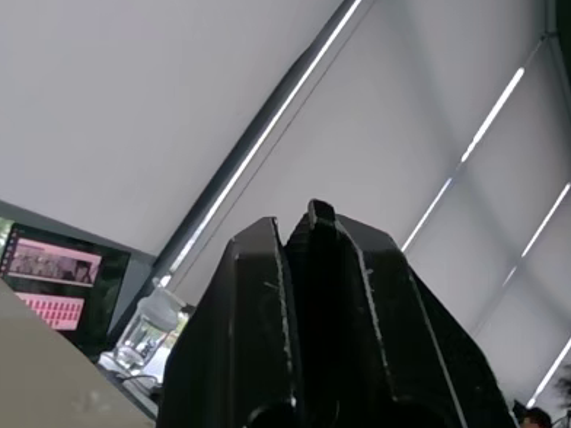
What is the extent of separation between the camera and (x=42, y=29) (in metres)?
0.878

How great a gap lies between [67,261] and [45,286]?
0.065m

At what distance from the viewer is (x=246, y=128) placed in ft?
4.722

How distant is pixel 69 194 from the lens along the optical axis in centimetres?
106.8

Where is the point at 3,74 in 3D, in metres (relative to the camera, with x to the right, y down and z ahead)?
(-0.436, -0.215, 0.855)

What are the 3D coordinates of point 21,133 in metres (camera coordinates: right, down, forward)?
(-0.441, -0.135, 0.926)

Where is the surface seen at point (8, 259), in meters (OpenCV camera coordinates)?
(-0.463, 0.076, 0.930)

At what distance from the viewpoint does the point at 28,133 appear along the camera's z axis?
0.937m

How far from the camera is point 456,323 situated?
0.231 feet

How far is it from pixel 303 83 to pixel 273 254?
142.3cm

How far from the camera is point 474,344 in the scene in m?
0.068

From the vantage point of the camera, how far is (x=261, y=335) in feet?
0.212

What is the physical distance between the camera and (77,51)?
37.42 inches

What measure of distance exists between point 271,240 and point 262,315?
16 mm

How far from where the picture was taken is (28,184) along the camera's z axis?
97.7 cm
